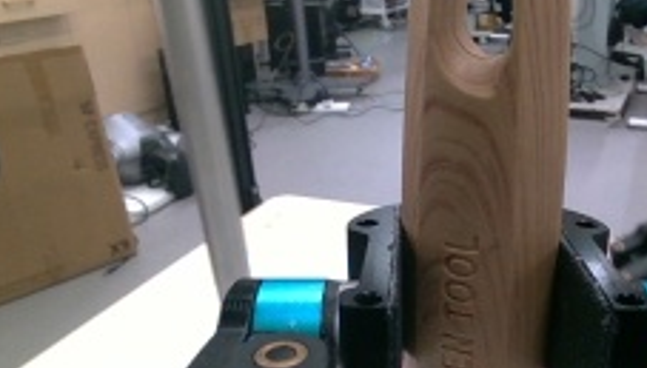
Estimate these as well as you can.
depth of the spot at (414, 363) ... 0.10 m
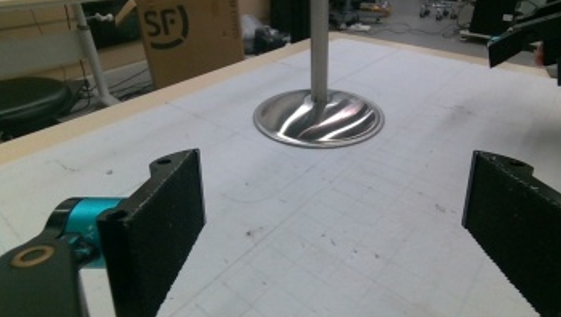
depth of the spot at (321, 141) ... 0.35 m
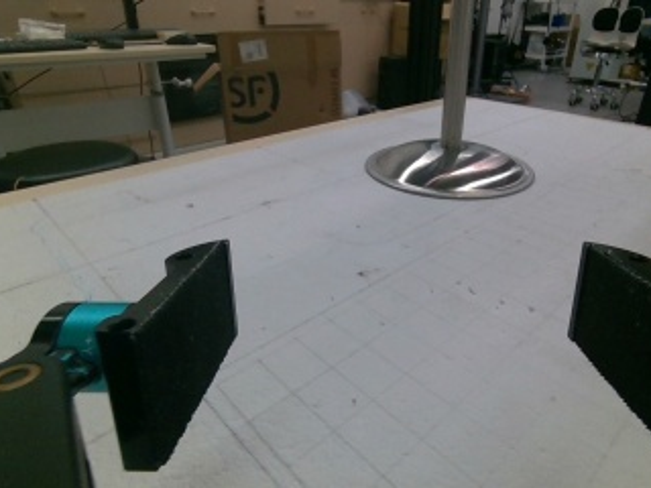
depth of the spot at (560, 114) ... 0.57 m
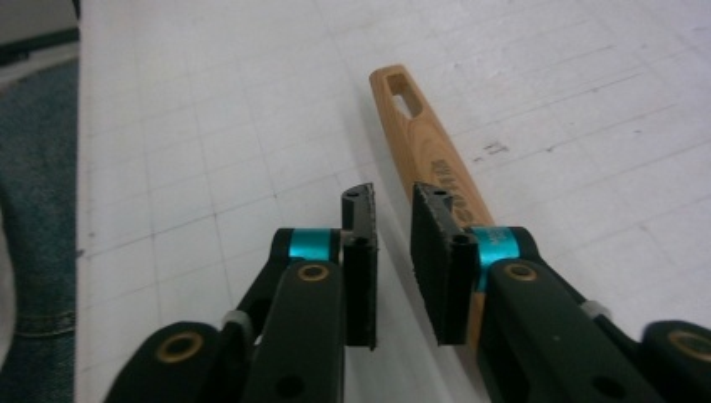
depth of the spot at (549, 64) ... 0.17 m
